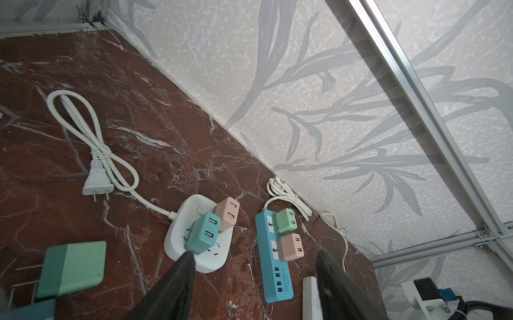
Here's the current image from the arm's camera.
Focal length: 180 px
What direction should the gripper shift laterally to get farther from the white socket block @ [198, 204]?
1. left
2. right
2. right
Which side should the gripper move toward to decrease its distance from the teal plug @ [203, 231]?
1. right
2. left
2. left
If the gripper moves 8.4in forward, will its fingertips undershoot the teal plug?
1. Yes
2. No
2. No
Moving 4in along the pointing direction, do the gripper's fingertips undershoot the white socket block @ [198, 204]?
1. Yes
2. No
1. Yes
